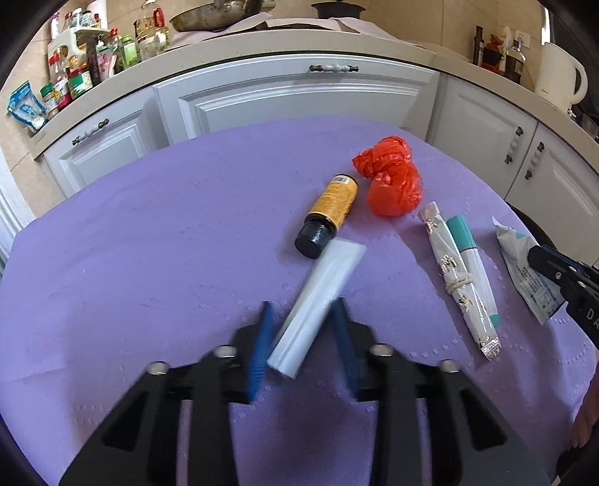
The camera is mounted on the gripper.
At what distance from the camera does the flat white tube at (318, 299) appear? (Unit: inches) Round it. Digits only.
5
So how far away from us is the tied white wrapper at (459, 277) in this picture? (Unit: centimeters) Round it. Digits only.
12
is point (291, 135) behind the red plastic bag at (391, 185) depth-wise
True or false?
true
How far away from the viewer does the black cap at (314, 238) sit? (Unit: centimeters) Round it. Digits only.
14
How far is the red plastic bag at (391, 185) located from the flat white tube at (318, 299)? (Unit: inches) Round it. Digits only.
4
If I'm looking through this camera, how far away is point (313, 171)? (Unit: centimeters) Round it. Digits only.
21
